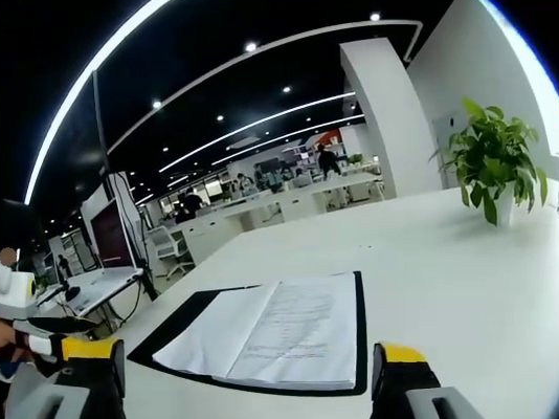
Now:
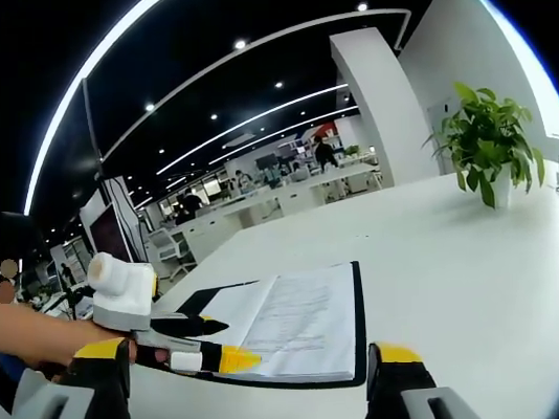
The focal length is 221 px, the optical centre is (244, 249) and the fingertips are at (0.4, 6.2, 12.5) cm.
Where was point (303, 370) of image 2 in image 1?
[304, 377]
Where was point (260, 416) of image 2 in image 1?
out of view
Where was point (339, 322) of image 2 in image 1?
[341, 331]
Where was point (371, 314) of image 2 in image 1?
[372, 325]
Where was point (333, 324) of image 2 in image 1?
[335, 332]
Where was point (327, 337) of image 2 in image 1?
[328, 346]
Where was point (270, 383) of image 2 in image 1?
[271, 390]
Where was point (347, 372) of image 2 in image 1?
[348, 381]
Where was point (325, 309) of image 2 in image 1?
[326, 317]
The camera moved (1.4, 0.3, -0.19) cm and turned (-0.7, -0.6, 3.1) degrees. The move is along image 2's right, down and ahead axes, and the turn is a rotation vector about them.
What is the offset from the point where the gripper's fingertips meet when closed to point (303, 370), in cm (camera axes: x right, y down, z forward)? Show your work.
Match in image 1: (304, 377)
Lens distortion: too large to triangulate
Depth ≈ 24.6 cm
Right of the camera ≈ 7.5 cm
Down from the camera ≈ 15.5 cm
Offset = (right, down, depth) - fingertips = (7.5, 15.5, 24.6) - (0.4, 6.2, 12.5) = (7.1, 9.3, 12.1) cm
Between the fingers? no
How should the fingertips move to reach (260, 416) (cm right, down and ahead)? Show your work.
Match in image 1: out of view, so can't triangulate
Depth ≈ 21.3 cm
Right of the camera ≈ 1.9 cm
Down from the camera ≈ 20.3 cm
Offset = (right, down, depth) - fingertips = (1.9, 20.3, 21.3) - (0.4, 6.2, 12.5) = (1.5, 14.1, 8.8) cm
Between the fingers? no
